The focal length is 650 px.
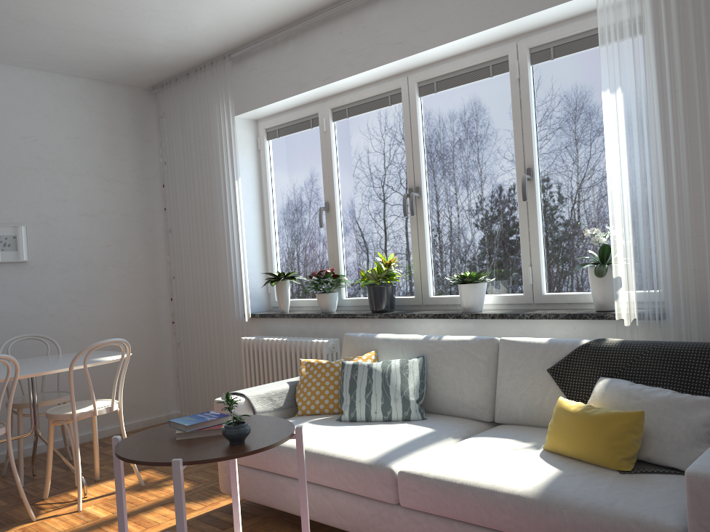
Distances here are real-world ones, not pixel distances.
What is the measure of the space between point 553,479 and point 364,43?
286 cm

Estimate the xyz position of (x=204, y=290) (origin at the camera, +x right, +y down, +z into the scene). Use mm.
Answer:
(-1217, 197, 5192)

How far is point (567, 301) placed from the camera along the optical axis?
344 cm

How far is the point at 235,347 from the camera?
16.2 feet

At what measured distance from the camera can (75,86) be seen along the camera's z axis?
17.0 ft

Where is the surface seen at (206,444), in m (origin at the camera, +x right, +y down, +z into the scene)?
(-0.50, 0.60, 2.14)

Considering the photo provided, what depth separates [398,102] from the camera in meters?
4.18

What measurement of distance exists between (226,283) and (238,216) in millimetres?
545

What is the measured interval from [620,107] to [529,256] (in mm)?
950

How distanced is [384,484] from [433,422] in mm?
594

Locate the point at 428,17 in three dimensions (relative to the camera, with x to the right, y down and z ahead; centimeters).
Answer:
(42, -141, 370)

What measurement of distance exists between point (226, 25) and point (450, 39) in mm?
1607

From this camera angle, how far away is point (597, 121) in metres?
3.33

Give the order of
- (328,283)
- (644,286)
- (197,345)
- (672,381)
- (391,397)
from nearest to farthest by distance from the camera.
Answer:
(672,381), (644,286), (391,397), (328,283), (197,345)

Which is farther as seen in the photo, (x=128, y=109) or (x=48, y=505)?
(x=128, y=109)

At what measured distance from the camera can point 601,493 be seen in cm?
207

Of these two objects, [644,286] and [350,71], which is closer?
[644,286]

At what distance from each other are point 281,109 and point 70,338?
242 centimetres

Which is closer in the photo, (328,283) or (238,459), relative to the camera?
(238,459)

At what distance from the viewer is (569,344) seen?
2.87 m

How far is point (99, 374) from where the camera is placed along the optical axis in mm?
5184

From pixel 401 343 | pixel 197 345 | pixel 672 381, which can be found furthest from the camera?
pixel 197 345

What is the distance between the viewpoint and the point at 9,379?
3.39m
